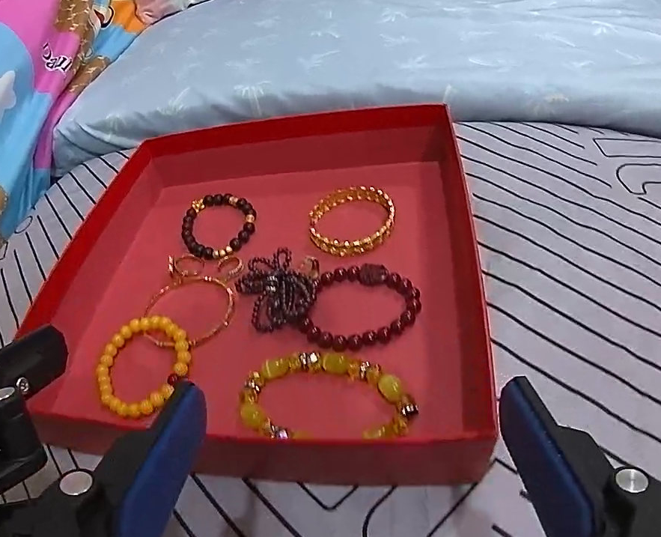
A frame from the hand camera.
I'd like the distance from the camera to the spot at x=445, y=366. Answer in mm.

212mm.

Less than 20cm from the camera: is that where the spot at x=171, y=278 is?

No.

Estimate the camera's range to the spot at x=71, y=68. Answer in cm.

53.3cm.

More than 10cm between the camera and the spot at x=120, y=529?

No.

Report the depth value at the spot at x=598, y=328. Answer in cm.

20.8cm.

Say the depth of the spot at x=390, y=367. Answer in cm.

21.8cm.

